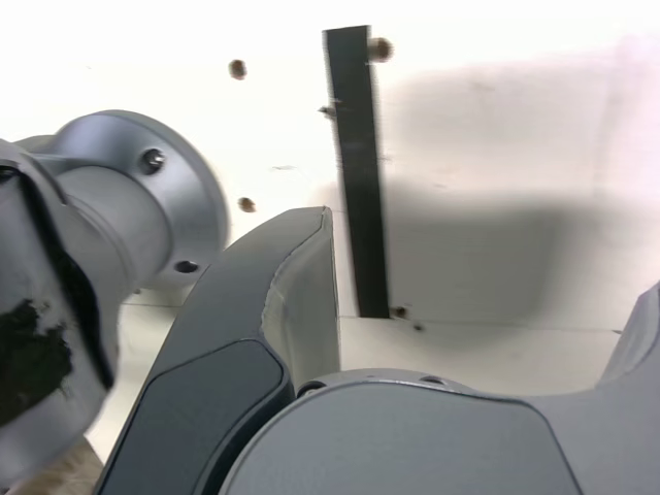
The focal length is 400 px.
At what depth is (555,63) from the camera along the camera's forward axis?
0.152 m

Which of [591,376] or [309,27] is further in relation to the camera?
[591,376]

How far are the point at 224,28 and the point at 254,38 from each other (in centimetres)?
1.4

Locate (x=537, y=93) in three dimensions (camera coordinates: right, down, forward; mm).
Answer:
(84, -61, 158)

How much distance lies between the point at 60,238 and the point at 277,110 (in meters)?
0.103

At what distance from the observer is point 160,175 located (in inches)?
7.82

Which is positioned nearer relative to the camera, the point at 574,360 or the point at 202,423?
the point at 202,423

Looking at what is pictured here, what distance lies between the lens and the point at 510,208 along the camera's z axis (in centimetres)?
18.4

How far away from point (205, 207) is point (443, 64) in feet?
0.430

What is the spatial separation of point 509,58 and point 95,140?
19.0cm

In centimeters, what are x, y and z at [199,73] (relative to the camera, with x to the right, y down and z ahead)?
(-5.9, -8.0, 18.4)

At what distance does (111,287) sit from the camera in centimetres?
17.0

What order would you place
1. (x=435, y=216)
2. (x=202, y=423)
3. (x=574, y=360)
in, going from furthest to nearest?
(x=574, y=360)
(x=435, y=216)
(x=202, y=423)

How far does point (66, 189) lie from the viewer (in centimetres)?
17.2

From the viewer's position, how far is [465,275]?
0.679ft

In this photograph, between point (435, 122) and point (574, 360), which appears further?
point (574, 360)

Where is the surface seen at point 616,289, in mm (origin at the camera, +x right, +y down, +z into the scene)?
(140, 20, 192)

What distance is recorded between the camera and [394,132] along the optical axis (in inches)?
7.02

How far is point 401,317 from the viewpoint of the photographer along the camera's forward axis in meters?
0.229

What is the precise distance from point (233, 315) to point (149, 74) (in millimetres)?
161

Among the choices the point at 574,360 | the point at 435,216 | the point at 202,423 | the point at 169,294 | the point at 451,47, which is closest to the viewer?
the point at 202,423

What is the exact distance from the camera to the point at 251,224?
22.0 cm

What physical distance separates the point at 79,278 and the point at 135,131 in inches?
3.15
